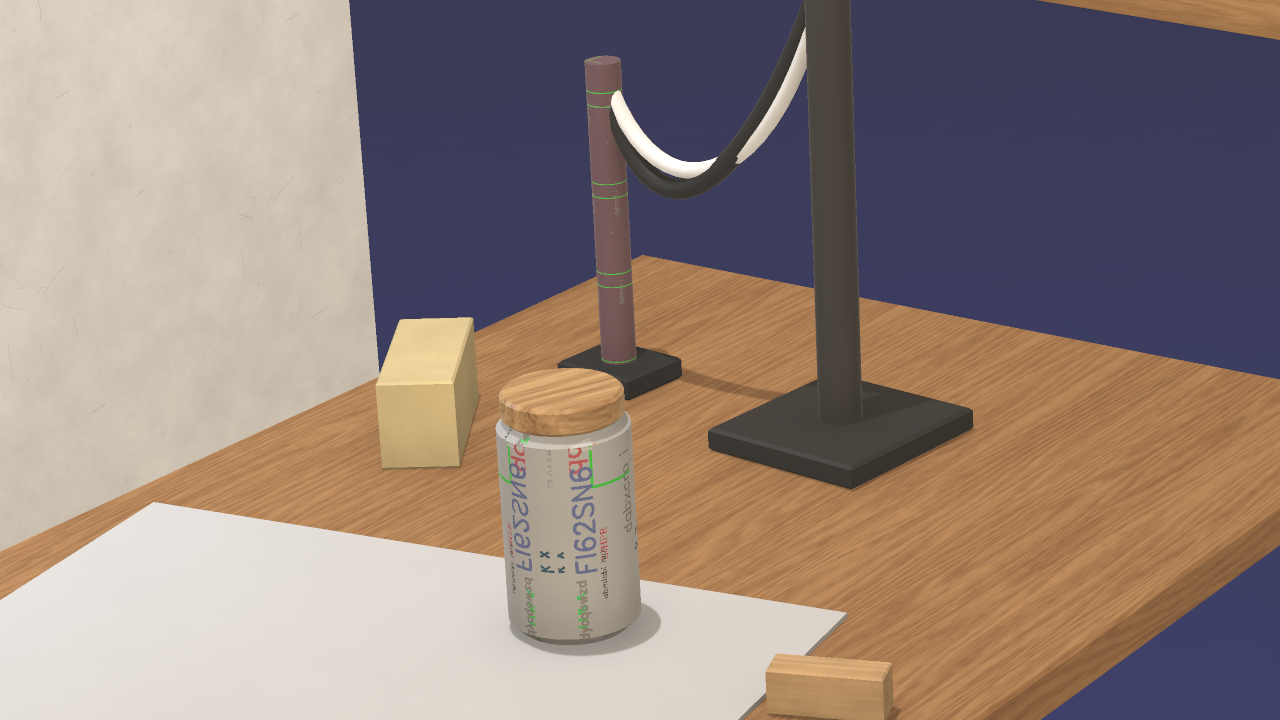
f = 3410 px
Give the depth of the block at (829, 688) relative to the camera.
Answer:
1.7 m
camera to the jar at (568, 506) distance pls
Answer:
1.8 m
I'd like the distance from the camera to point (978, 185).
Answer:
4.7 m
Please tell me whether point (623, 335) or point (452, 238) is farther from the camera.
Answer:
Point (452, 238)
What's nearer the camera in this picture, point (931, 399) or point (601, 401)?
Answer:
Point (601, 401)
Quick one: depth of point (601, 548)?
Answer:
1.8 m
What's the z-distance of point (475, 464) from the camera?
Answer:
2.1 m
